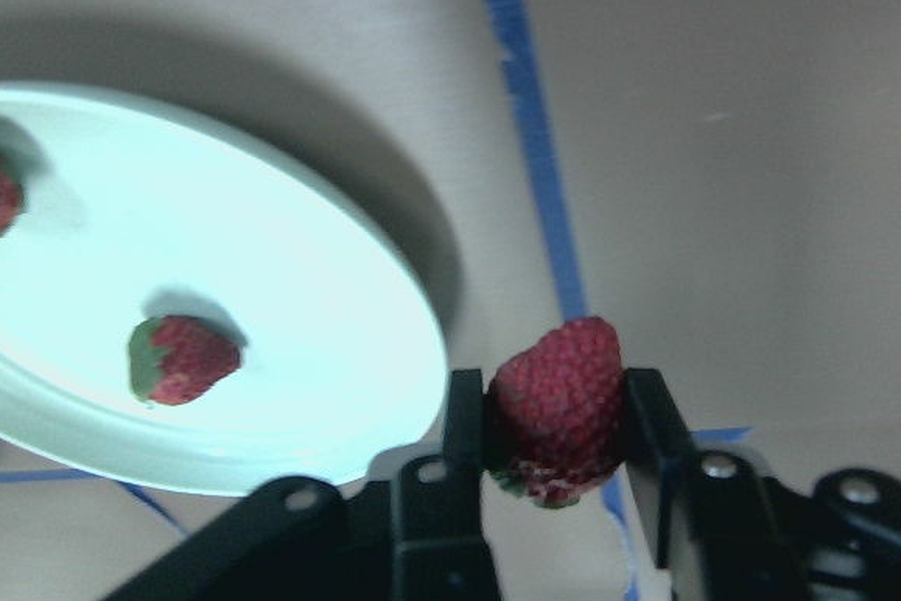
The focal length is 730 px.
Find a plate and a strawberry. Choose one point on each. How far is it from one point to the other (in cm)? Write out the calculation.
Plate: pixel (161, 212), depth ≈ 22.2 cm
Strawberry: pixel (556, 396), depth ≈ 13.2 cm
Gap across the image ≈ 11.9 cm
Depth gap = 22.2 - 13.2 = 9.0 cm
Total distance = sqrt(gap across the image^2 + depth gap^2) = sqrt(11.9^2 + 9.0^2) = 14.9 cm
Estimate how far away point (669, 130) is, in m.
0.201
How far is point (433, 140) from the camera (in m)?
0.206
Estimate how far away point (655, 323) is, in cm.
25.8
